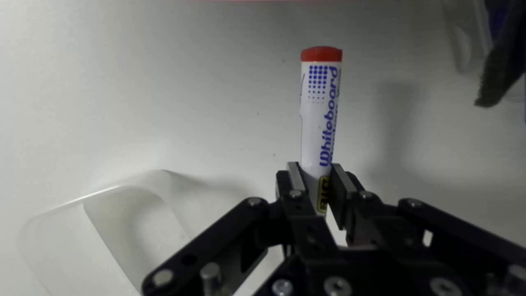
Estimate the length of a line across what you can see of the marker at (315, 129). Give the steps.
Actual span ≈ 1.7 cm
Opposite edges: (301, 129), (335, 131)
Apparent span = √((335 - 301)² + (131 - 129)²) = 34 px
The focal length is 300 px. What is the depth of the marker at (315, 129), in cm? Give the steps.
Distance = focal length · actual span / apparent span = 300 · 1.7 / 34 = 15.0 cm
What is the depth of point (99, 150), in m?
0.238
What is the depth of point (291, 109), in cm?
24.2
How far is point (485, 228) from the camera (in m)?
0.306
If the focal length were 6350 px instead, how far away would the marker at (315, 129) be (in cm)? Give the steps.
Distance = focal length · actual span / apparent span = 6350 · 1.7 / 34 = 317.5 cm
